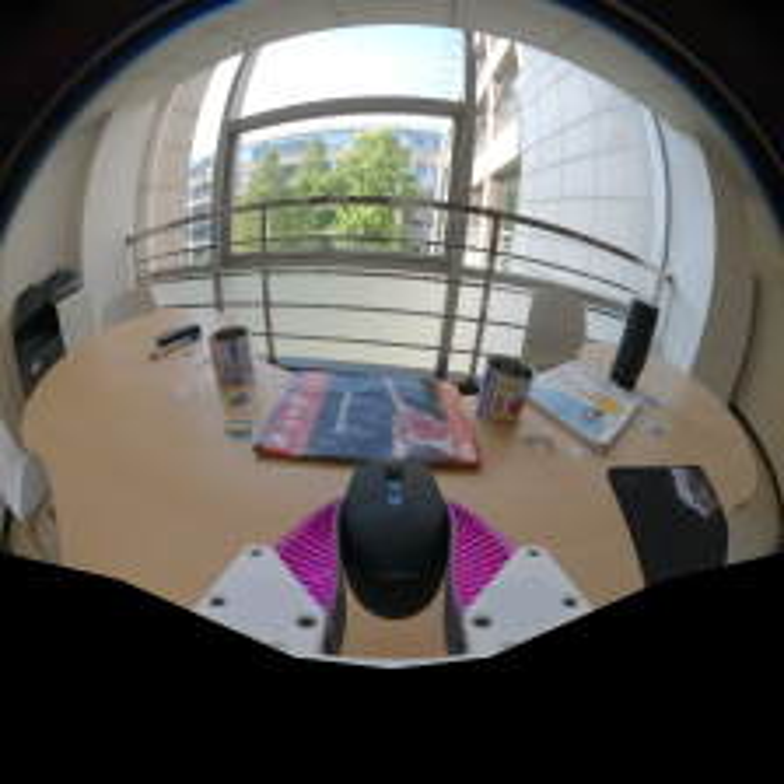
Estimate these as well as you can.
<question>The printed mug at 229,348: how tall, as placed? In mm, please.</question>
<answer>81 mm</answer>
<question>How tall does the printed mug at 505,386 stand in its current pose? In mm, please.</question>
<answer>81 mm</answer>
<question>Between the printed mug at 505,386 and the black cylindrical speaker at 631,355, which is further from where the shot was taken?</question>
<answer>the black cylindrical speaker</answer>
